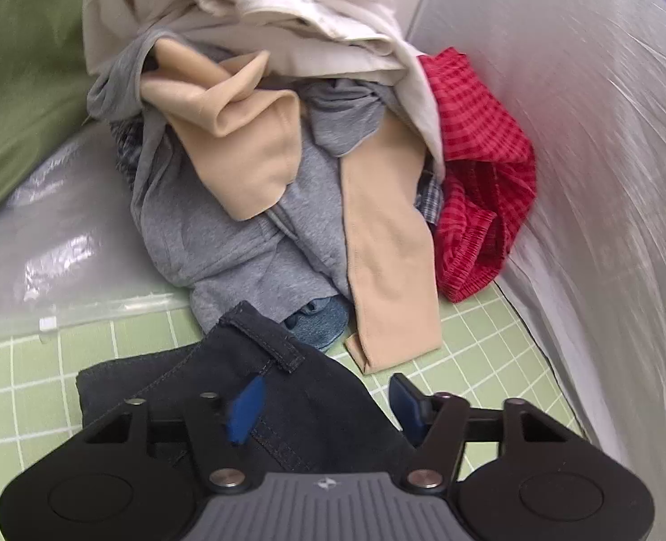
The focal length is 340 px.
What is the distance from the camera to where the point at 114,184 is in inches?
10.17

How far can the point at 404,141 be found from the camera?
0.958ft

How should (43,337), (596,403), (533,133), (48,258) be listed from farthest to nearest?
(533,133) → (596,403) → (48,258) → (43,337)

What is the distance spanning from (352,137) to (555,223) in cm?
28.0

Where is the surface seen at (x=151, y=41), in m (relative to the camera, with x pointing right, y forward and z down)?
(-0.105, 0.141, -0.139)

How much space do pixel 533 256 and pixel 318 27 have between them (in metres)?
0.36

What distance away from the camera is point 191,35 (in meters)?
0.17

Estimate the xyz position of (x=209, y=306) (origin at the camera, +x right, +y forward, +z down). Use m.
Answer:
(-0.085, 0.217, 0.024)

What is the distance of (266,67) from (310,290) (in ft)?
0.53

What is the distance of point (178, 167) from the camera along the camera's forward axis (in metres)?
0.20

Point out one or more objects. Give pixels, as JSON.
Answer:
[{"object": "clear plastic bag", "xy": [58, 253]}, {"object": "dark folded garment", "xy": [326, 401]}]

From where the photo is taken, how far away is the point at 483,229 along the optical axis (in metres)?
0.32

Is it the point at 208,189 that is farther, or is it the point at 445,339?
the point at 445,339

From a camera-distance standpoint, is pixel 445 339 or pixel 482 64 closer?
pixel 445 339

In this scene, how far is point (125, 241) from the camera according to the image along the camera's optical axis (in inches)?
9.16

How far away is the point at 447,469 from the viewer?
0.190 ft

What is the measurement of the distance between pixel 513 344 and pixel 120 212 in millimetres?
418

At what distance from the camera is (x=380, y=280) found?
0.880 ft
